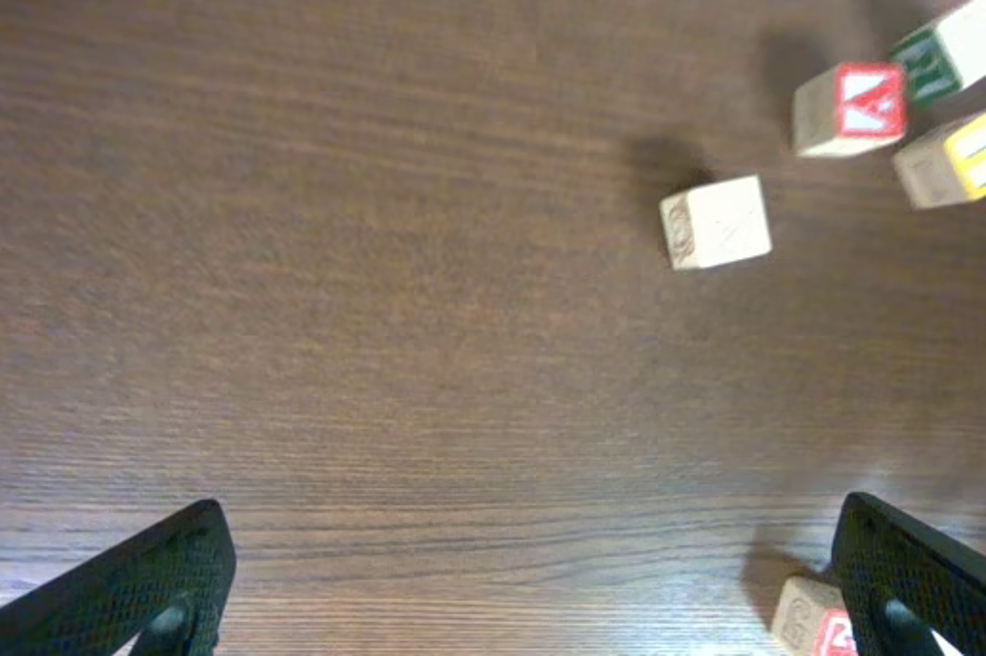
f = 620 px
claw alignment to the bird block near (851, 102) = Right by 0.126 m, up by 0.040 m.
forward distance from fingertips along the gripper's pointing direction to the bird block near (851, 102) = 0.189 m.
